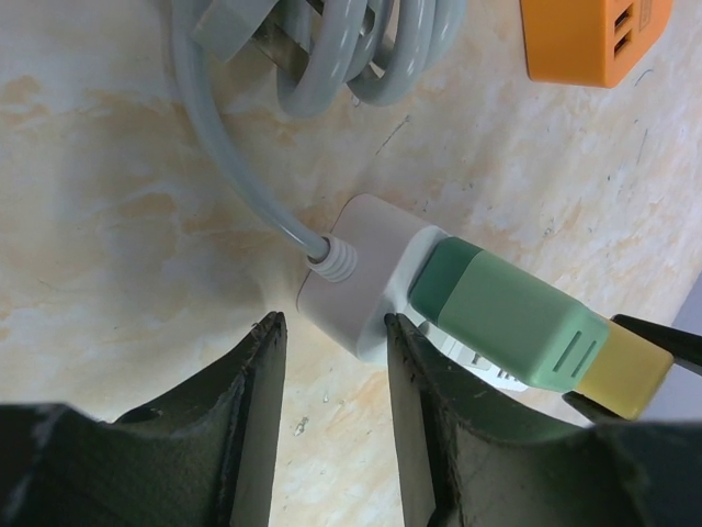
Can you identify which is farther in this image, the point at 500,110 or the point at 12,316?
the point at 500,110

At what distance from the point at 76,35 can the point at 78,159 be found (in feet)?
0.083

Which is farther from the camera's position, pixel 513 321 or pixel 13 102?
pixel 513 321

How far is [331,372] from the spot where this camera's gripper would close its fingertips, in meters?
0.049

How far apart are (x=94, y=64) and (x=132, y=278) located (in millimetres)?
52

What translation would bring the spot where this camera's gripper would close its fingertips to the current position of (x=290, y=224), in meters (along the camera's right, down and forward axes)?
(-0.013, -0.031, -0.013)

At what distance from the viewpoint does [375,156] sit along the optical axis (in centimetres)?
16.0

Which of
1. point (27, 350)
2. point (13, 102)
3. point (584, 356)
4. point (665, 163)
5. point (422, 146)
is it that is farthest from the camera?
point (665, 163)

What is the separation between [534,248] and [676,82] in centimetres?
15.0

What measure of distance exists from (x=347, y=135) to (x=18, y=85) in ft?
0.284

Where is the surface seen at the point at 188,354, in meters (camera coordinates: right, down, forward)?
(-0.050, 0.028, 0.142)

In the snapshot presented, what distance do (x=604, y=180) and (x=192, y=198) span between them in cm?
25.9

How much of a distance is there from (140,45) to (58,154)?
0.097ft

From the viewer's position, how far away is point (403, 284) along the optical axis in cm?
14.4

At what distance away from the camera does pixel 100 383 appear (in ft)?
0.415

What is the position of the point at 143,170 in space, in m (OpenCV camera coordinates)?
(-0.050, -0.022, 0.112)

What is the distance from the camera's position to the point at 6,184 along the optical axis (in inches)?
3.74

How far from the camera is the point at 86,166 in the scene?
0.103 meters

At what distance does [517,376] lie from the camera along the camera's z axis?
0.124 meters

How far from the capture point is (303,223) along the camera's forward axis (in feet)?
0.493

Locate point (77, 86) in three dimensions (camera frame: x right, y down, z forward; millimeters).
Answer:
(-57, -37, 96)

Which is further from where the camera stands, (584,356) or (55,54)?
(584,356)

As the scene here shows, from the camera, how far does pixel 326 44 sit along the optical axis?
3.40 inches

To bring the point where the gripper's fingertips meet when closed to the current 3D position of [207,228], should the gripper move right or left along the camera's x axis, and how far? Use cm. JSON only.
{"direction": "left", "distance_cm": 3.5}

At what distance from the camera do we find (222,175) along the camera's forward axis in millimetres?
125

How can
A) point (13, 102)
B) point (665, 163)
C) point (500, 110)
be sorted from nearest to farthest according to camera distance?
point (13, 102) → point (500, 110) → point (665, 163)

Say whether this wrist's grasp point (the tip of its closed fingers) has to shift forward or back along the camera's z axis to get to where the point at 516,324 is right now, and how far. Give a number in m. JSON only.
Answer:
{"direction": "back", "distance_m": 0.025}
